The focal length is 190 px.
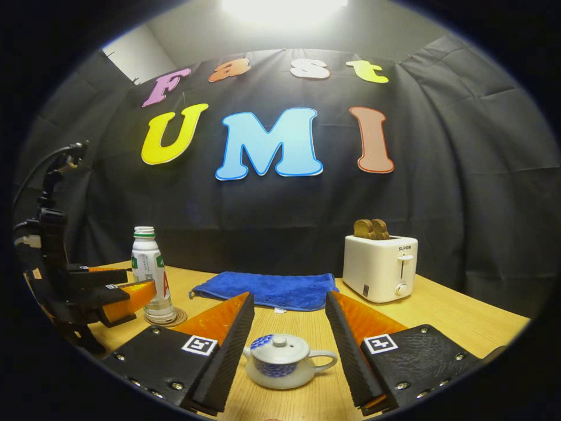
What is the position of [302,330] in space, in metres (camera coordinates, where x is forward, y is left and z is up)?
(0.253, -0.037, -0.234)

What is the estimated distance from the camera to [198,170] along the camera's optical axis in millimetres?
613

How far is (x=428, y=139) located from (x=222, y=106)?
2.787ft

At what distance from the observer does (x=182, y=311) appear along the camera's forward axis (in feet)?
0.959

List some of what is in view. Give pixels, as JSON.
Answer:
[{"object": "teapot", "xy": [284, 369]}]

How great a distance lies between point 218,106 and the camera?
639mm

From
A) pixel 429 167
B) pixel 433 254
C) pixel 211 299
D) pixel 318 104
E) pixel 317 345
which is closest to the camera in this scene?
pixel 317 345

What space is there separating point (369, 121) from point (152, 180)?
914mm

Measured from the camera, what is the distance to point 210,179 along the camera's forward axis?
0.606 m

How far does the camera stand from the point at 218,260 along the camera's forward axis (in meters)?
0.586

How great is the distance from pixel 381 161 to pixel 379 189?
11.9cm

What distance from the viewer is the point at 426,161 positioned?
1.664ft

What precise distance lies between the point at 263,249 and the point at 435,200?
622 mm

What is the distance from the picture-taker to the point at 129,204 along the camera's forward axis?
63.6 centimetres

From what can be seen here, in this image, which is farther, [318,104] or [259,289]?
[318,104]

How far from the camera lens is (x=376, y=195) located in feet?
1.830

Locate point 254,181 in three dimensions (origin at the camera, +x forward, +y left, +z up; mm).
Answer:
(593, 85, 107)

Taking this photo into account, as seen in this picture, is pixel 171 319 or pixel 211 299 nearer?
pixel 171 319
